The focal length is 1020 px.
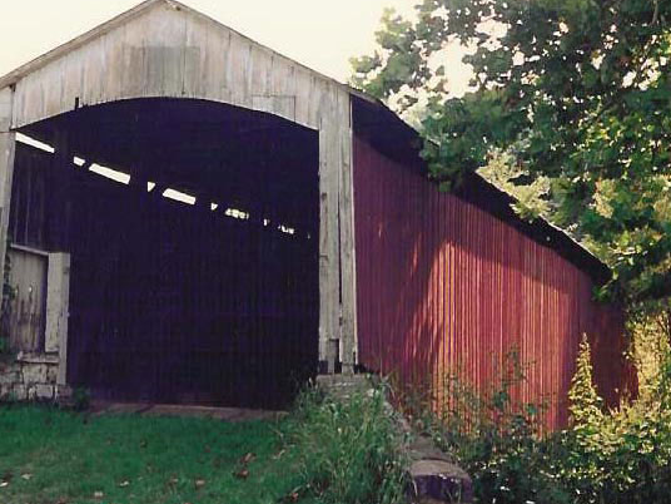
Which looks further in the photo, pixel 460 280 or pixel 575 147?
pixel 460 280

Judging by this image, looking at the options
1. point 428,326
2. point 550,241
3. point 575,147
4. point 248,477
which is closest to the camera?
point 248,477

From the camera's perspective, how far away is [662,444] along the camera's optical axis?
33.2 ft

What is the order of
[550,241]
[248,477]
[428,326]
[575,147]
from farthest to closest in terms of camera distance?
[550,241]
[428,326]
[575,147]
[248,477]

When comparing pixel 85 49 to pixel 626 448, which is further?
pixel 85 49

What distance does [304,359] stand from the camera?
14.6 meters

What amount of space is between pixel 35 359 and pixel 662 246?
7307mm

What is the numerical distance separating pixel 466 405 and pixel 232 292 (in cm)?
466

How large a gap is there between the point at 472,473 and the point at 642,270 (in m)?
2.66

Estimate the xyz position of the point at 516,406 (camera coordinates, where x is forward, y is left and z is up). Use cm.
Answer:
(1379, -243, -208)

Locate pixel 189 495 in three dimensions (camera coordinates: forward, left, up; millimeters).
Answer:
(8227, 1186, -1980)

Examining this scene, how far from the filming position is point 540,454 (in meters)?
9.34

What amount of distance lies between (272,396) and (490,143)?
218 inches

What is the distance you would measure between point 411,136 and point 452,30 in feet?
4.67

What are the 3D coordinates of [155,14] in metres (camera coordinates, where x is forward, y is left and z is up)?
(11.78, 2.07, 2.73)

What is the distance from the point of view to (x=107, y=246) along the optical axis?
1413cm

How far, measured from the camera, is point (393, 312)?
1193 centimetres

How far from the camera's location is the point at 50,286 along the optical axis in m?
13.0

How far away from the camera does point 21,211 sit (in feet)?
41.3

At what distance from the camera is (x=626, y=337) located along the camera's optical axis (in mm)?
20571

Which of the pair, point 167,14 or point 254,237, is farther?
point 254,237

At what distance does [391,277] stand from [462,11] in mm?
3104

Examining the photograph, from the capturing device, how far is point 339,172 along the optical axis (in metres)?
11.2
